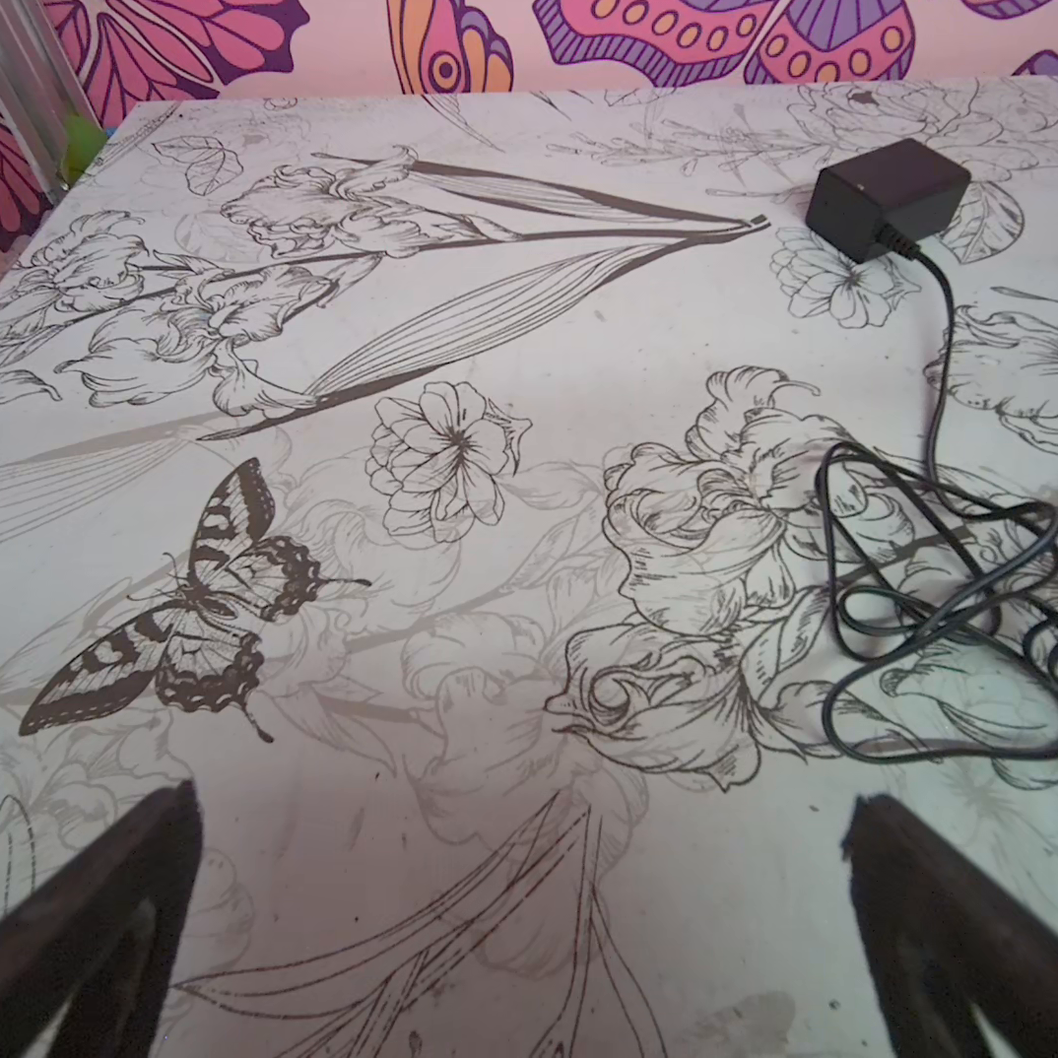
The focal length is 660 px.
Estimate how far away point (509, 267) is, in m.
0.283
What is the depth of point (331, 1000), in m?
0.136
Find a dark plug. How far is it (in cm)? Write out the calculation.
Pixel: (893, 185)
Edges: (871, 151), (901, 235)
Apparent span = sqrt((901 - 871)**2 + (235 - 151)**2) = 89 px
Physical span ~ 3.8 cm
Distance = focal length * physical span / apparent span = 660 * 3.8 / 89 = 28.2 cm
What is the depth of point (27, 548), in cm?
20.5
